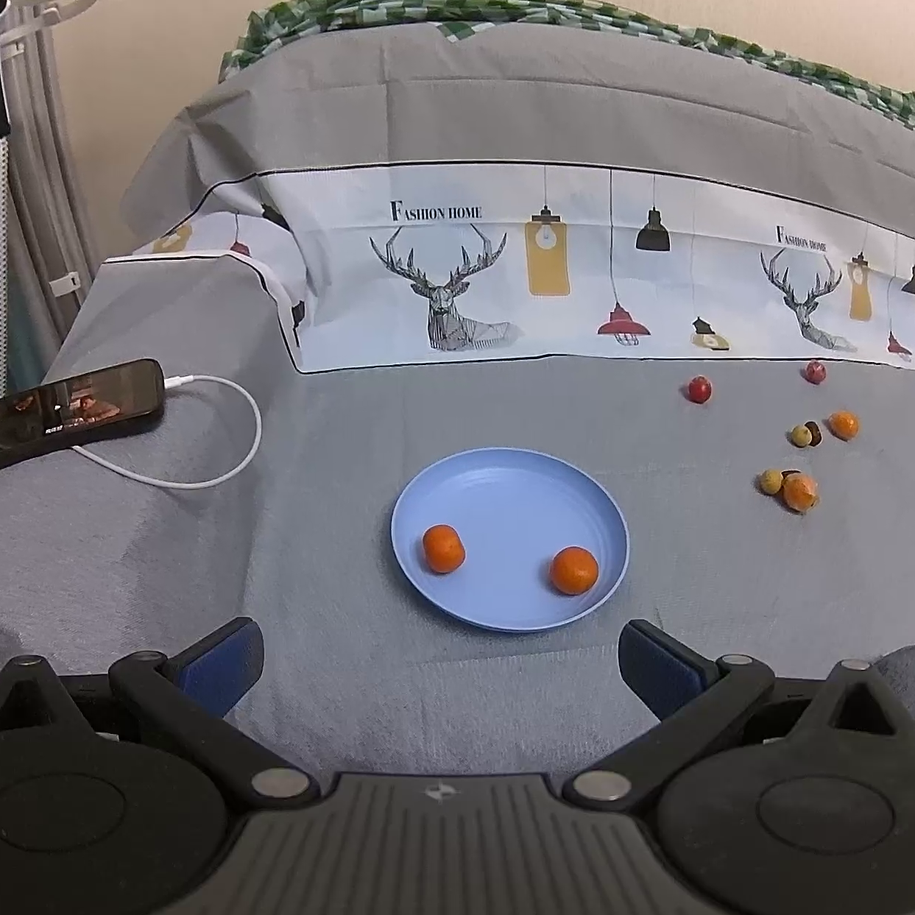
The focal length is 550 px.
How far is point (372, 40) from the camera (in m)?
0.553
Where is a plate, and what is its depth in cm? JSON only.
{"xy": [516, 506], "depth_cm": 48.2}
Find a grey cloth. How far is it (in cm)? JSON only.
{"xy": [62, 559], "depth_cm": 25.2}
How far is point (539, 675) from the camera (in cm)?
37.5
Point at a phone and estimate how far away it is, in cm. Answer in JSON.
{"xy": [119, 400], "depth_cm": 32.6}
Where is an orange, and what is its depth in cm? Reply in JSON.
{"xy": [573, 570], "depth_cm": 40.9}
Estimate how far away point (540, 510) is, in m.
0.478
